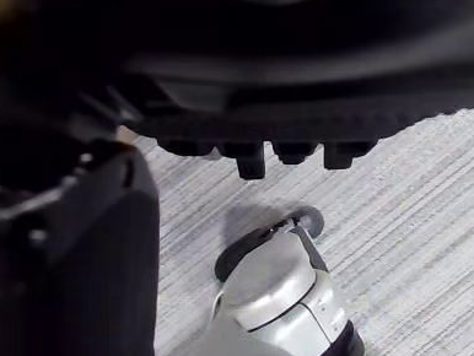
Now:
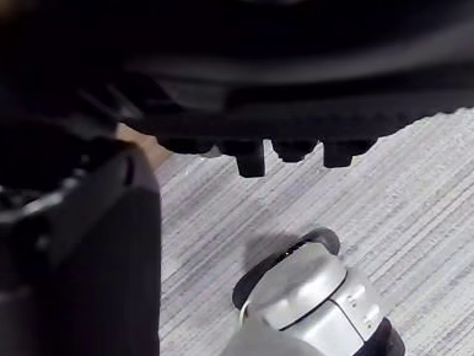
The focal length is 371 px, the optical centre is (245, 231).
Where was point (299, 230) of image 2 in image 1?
[285, 206]
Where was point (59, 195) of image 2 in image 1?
on the gripper
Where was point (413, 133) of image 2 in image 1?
hidden
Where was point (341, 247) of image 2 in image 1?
[325, 226]
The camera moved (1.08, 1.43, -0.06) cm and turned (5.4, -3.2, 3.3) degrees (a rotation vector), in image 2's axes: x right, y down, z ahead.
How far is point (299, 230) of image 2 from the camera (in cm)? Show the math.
Same point in image 1: (285, 206)
Lens distortion: small
Without the rotation = (285, 206) rotated by (-5.4, 3.2, -3.3) degrees = (305, 238)
Disparity in y = 238 − 230 = 8 px, too small to triangulate
Depth by eye ≈ 60.5 cm
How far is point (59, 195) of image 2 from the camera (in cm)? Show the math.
Same point in image 1: it moves with the camera, so can't triangulate
Depth by eye ≈ 5.7 cm
